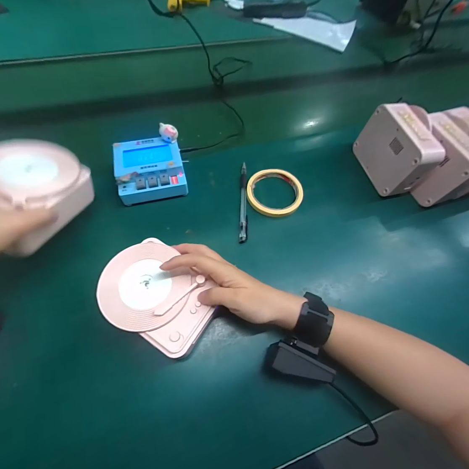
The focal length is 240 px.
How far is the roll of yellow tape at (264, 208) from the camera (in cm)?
40.1
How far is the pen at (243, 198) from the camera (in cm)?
39.2
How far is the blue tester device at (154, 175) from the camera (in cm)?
38.7
